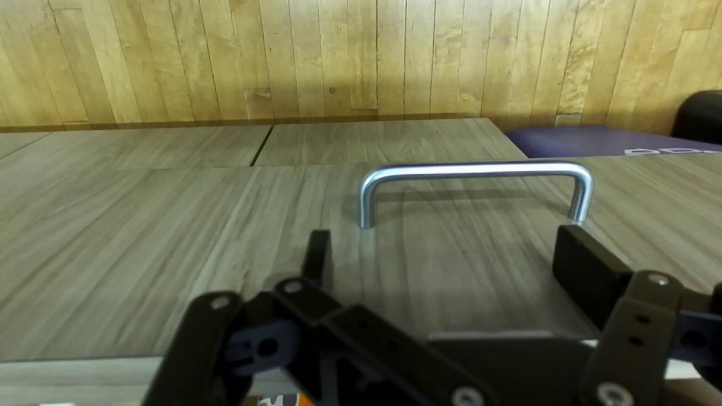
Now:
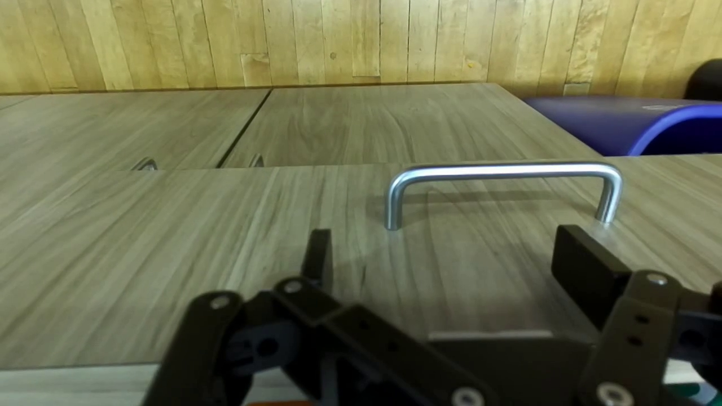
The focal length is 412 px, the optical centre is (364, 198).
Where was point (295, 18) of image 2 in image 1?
[296, 56]
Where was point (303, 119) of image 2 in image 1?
[302, 162]
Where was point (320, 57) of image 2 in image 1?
[319, 92]
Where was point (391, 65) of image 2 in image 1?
[388, 98]
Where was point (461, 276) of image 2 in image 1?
hidden
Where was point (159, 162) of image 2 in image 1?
hidden
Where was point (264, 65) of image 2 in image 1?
[266, 99]
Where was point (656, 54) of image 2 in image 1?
[645, 87]
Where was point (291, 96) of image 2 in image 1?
[292, 134]
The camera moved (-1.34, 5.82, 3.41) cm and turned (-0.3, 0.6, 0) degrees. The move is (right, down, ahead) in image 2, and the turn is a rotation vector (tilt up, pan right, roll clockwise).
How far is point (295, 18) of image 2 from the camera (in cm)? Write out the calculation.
Match in image 1: (296, 56)
Lens distortion: small
Corrected for the turn = (296, 56) rotated by (0.3, -0.6, 0) degrees = (291, 53)
Parallax in y = 53 - 18 = 35 px
Pixels from centre = 53 - 198 = -145 px
Depth = (focal length × move down - pixels from centre × move ahead) / parallax = (412 × 5.82 - (-145) × 3.41) / 35 = (2397.84 - (-494.45)) / 35 = 2892.29 / 35 = 82.6 cm
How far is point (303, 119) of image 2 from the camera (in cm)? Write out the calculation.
Match in image 1: (302, 162)
Lens distortion: small
Corrected for the turn = (302, 162) rotated by (0.3, -0.6, 0) degrees = (298, 160)
Parallax in y = 160 - 119 = 41 px
Pixels from centre = 160 - 198 = -38 px
Depth = (focal length × move down - pixels from centre × move ahead) / parallax = (412 × 5.82 - (-38) × 3.41) / 41 = (2397.84 - (-129.58)) / 41 = 2527.42 / 41 = 61.6 cm
